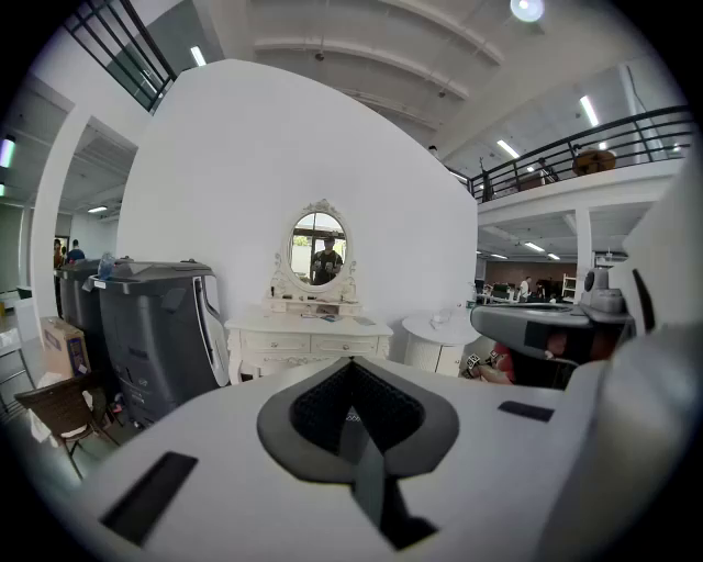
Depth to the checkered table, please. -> I don't see the checkered table anywhere in the frame.
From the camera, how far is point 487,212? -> 328.3 centimeters or so.
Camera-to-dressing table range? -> That's 86.9 centimeters.
